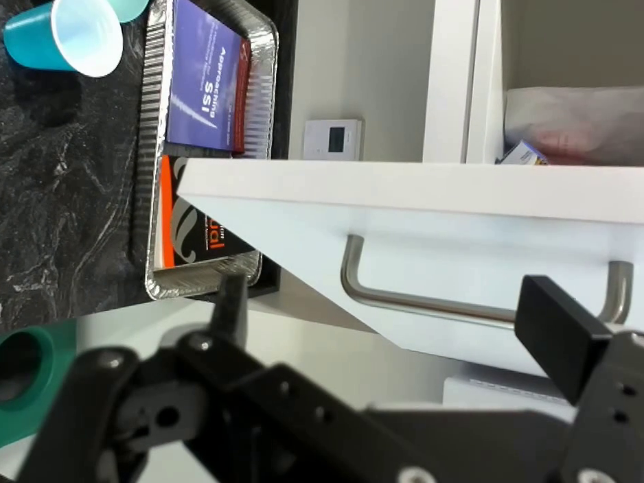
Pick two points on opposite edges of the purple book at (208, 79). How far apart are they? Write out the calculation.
Actual size ≈ 22.3 cm
Edge pixels: (205, 147), (212, 16)
Size in the image = √((212 - 205)² + (147 - 16)²) = 131 px
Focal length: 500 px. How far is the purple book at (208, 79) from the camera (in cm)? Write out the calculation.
Distance = focal length × actual size / size in the image = 500 × 22.3 / 131 = 85.1 cm
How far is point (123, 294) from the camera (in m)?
0.845
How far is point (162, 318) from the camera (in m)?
0.970
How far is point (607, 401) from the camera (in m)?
0.088
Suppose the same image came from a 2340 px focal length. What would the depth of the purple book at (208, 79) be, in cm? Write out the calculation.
Distance = focal length × actual size / size in the image = 2340 × 22.3 / 131 = 398.3 cm
